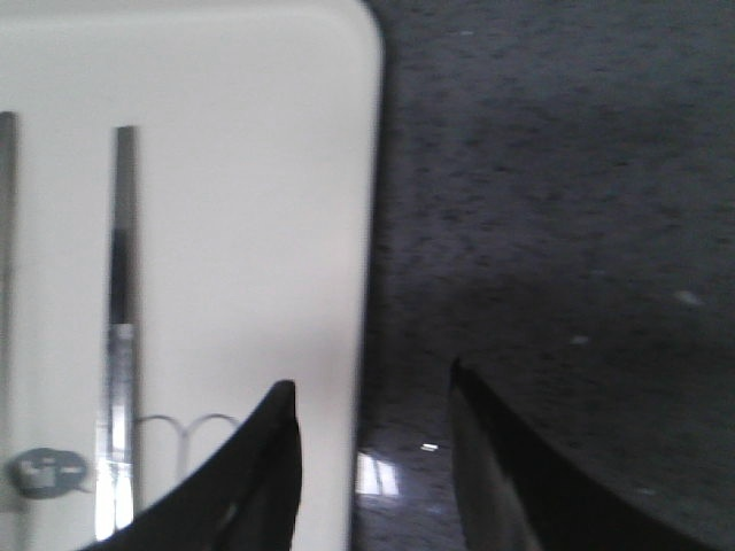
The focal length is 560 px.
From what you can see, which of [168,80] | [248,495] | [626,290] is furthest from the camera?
[168,80]

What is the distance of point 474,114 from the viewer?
8.19 inches

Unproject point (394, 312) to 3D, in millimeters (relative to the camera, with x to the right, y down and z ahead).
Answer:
(11, 18, 203)

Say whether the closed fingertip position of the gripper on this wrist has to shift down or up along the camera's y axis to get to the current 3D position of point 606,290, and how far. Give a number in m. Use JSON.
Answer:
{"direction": "up", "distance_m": 0.022}

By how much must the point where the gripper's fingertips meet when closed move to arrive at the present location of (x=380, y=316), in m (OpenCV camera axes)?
(0.003, -0.012, 0.087)

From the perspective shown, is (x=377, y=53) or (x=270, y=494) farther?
(x=377, y=53)

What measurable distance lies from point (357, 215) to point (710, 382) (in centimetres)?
13.1

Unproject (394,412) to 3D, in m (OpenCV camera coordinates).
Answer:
(0.011, 0.053, 0.200)

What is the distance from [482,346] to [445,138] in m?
0.077

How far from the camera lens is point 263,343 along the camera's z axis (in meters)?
0.206

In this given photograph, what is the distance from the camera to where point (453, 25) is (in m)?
0.213

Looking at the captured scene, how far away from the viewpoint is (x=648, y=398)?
192 mm

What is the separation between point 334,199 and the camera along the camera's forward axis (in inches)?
8.20

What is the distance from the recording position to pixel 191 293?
211mm

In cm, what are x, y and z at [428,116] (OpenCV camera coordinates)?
(2.4, -5.4, 21.0)

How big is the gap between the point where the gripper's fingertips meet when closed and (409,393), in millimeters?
86

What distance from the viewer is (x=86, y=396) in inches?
8.29

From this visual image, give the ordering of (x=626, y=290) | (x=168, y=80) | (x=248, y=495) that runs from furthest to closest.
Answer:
(x=168, y=80), (x=626, y=290), (x=248, y=495)

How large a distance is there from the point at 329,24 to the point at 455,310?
115 mm

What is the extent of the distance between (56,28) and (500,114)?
0.576 ft

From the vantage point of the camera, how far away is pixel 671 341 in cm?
19.3

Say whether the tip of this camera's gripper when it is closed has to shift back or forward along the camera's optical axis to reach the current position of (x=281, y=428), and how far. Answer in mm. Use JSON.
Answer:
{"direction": "back", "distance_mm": 25}

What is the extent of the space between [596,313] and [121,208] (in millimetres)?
177

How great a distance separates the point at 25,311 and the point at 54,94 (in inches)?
3.35

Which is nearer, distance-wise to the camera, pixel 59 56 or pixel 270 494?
pixel 270 494

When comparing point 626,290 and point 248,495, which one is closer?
point 248,495

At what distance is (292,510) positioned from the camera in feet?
0.321
